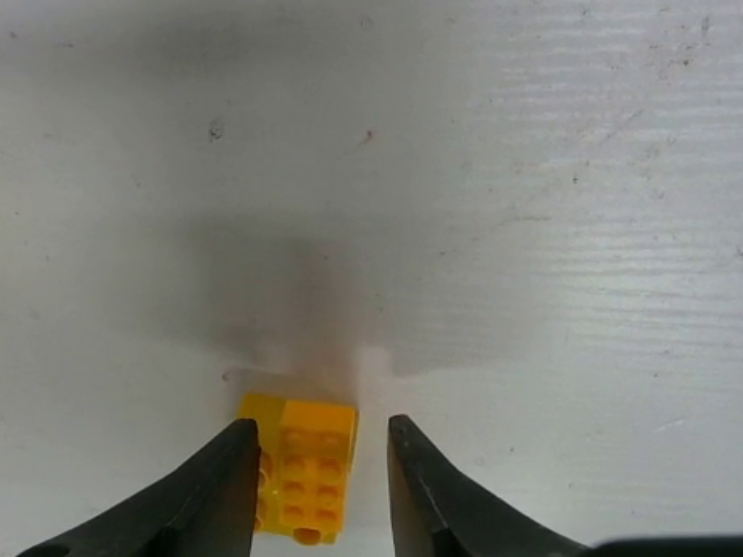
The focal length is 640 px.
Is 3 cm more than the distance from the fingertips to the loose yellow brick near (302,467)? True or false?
True
